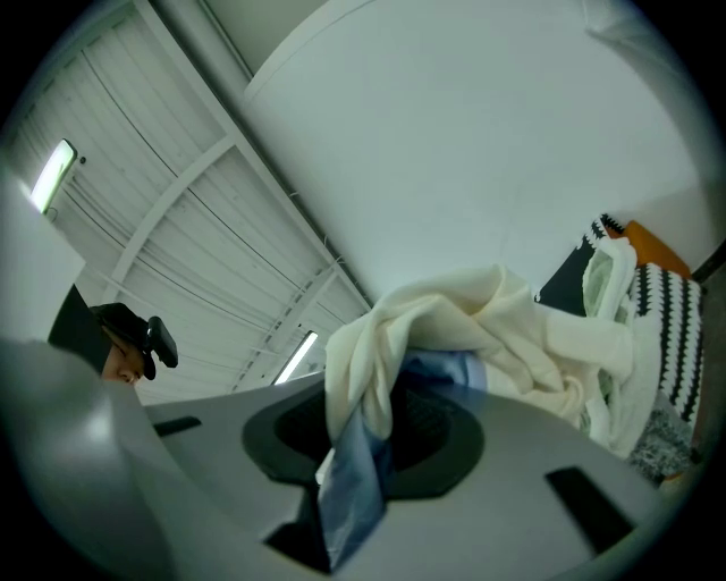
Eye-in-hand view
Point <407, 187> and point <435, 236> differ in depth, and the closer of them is point <407, 187>.
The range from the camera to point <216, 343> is 135.9 cm.
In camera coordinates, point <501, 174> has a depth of 40.6 cm.
